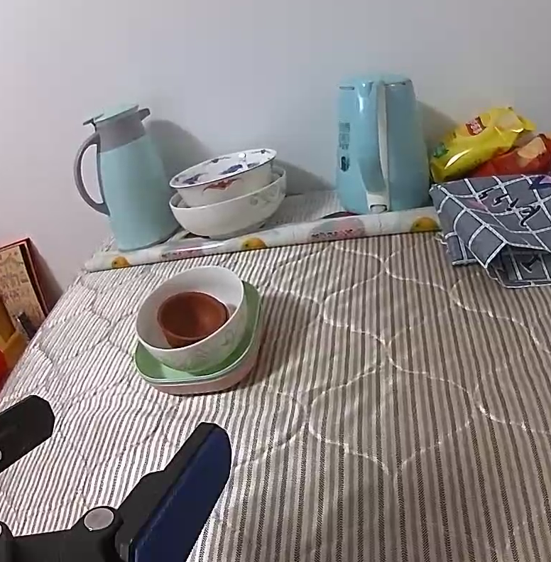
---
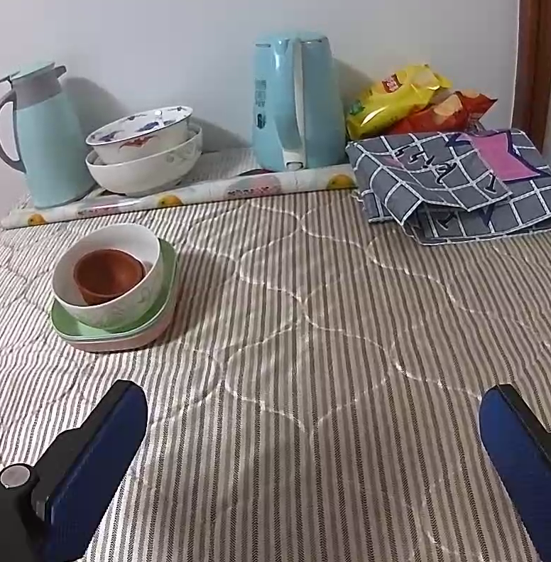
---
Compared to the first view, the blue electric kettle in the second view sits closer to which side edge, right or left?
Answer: left
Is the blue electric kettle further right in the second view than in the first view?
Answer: no
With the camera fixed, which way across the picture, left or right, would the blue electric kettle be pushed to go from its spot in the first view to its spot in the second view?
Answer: left
